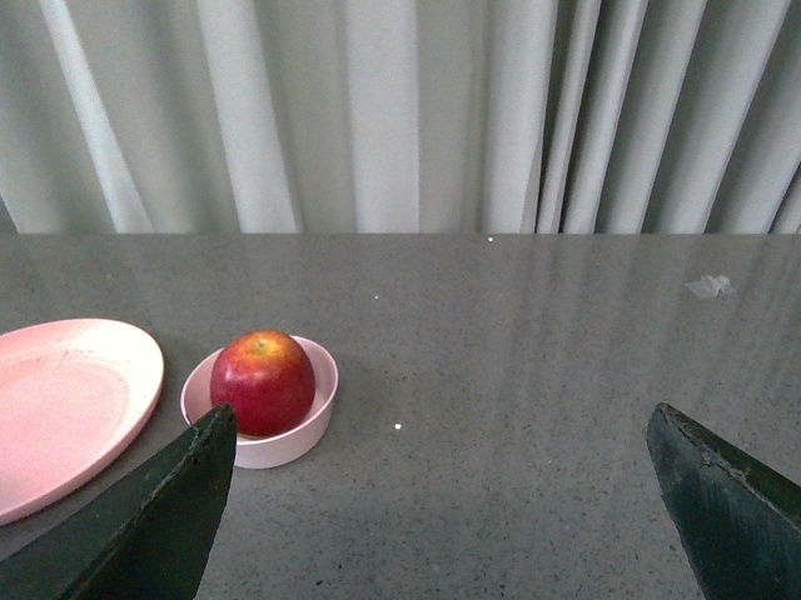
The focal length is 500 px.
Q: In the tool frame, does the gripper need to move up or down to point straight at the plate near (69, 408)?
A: Down.
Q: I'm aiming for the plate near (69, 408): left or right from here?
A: Left.
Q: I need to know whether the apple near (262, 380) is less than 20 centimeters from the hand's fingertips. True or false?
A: False.
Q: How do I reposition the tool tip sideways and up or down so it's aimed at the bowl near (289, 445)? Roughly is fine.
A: 9 centimeters to the left, 20 centimeters down.
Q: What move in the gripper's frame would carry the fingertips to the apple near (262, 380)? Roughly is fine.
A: 11 centimeters to the left, 15 centimeters down, 20 centimeters forward.
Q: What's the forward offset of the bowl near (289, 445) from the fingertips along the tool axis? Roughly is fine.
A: Approx. 19 centimeters.
